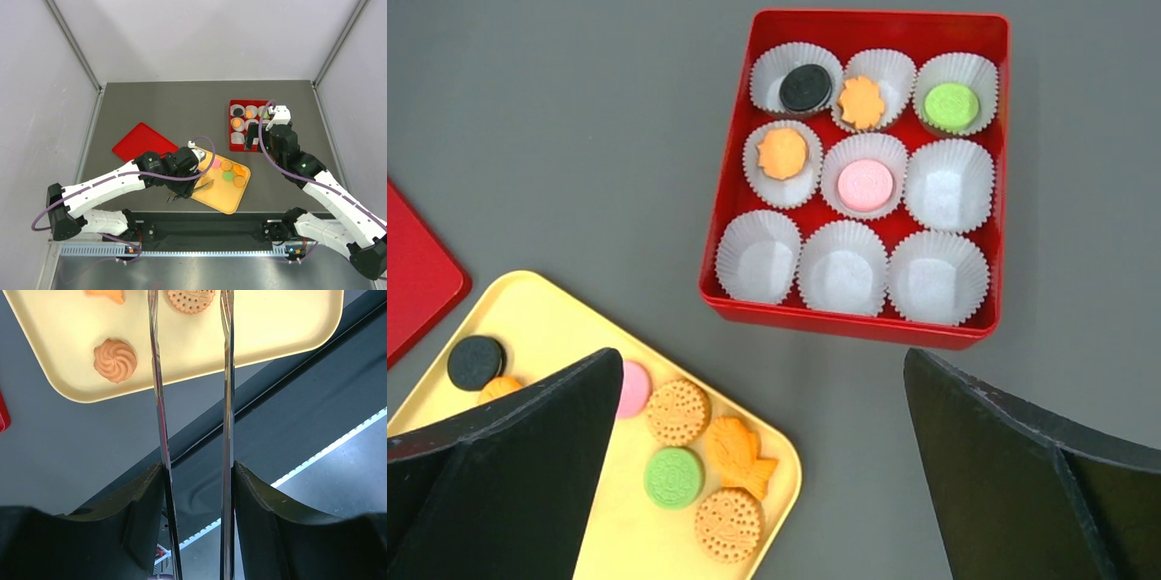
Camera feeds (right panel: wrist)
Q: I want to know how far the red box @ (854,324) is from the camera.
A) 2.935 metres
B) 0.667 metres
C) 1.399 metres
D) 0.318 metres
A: D
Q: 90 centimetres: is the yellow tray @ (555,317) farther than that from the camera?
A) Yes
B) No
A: B
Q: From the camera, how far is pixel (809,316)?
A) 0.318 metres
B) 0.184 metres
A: A
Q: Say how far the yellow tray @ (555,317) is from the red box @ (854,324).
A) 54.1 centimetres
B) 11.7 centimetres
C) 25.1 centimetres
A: C
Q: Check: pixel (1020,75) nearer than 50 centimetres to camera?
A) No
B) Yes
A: B
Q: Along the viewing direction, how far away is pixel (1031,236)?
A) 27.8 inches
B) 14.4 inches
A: B
